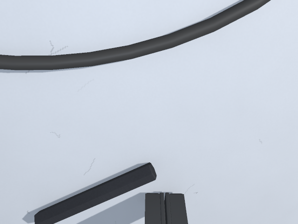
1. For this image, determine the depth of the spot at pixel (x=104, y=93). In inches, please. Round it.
3
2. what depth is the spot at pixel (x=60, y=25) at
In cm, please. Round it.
7
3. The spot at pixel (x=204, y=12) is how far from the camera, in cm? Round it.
7
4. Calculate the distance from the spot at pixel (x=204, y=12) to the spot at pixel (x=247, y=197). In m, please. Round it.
0.11
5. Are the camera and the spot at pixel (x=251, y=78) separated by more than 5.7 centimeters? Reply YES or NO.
YES
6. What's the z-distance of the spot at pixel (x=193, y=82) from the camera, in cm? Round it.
9
